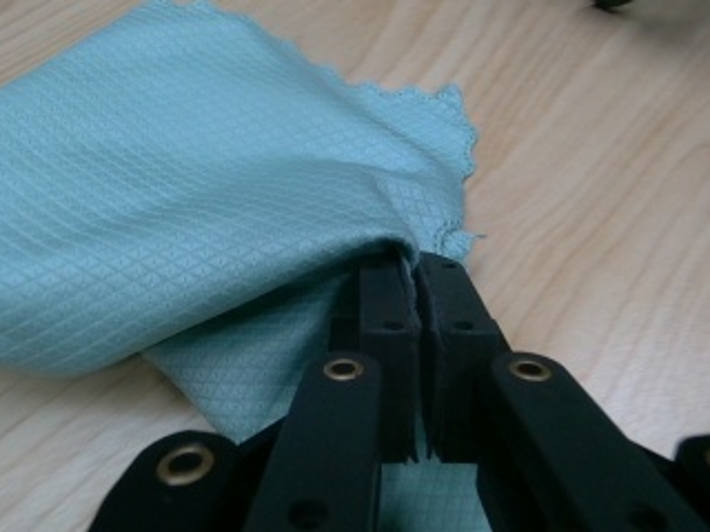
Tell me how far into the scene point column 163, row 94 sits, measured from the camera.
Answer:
0.121 m.
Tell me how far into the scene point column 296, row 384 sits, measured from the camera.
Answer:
0.095 m.
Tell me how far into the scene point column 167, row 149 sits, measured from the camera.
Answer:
0.110 m.
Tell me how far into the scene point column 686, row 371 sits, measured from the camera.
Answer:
0.114 m.
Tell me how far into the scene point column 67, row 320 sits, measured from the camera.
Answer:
0.081 m.
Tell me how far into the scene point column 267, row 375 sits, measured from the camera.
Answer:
0.092 m.
